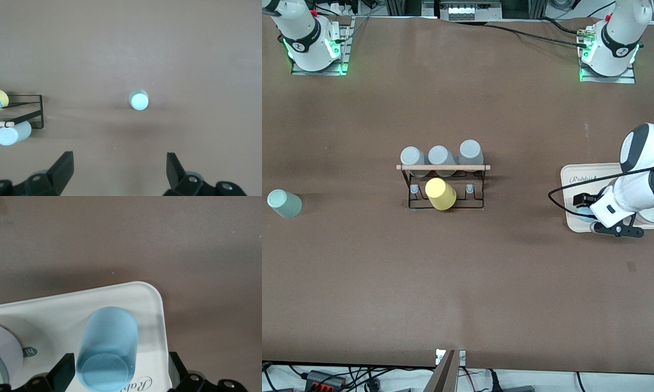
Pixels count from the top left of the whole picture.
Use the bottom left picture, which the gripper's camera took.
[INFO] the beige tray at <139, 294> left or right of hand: right
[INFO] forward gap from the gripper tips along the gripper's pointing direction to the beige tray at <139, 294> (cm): 5.9
